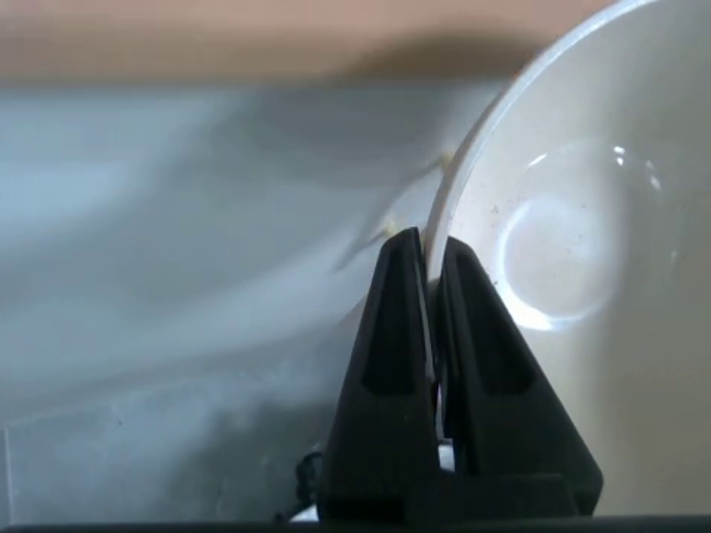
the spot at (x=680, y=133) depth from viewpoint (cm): 14.8
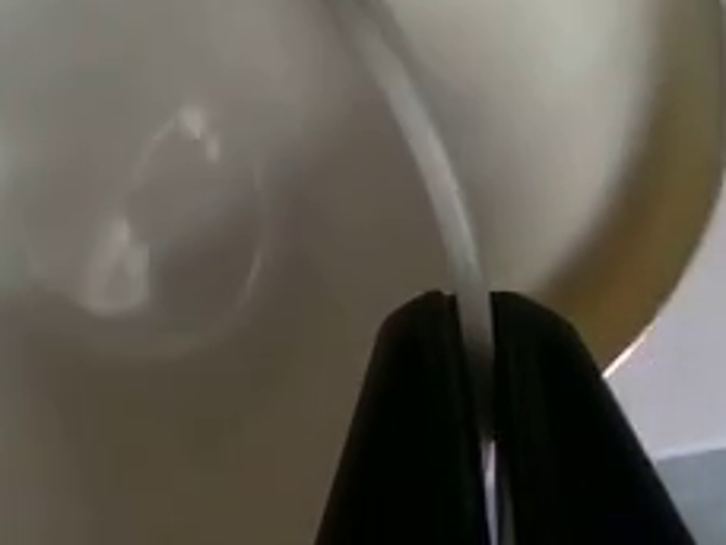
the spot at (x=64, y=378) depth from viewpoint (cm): 20.7
